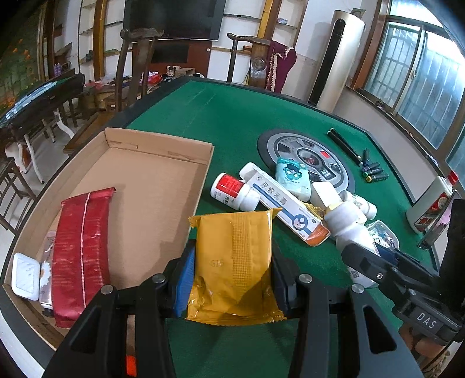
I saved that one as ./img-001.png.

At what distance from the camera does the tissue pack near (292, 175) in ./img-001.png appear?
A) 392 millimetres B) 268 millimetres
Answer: B
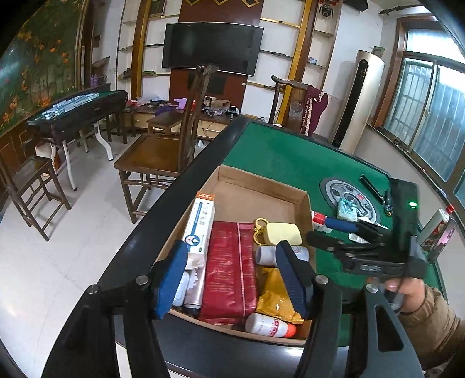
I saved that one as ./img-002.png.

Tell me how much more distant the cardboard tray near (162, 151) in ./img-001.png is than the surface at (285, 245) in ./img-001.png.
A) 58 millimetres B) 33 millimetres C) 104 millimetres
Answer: A
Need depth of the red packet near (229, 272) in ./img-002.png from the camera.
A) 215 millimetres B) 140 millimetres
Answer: A
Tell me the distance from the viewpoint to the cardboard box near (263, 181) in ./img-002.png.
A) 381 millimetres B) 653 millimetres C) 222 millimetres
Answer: A
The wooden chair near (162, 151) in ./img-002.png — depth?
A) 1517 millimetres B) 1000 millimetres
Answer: B
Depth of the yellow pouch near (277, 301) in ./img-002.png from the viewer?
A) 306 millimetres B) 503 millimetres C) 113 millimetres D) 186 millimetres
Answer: D
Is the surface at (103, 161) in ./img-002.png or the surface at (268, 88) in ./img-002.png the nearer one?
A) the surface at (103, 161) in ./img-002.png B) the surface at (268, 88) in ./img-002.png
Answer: A
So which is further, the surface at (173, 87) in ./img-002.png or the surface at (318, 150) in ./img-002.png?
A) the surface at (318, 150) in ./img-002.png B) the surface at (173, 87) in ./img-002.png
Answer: B
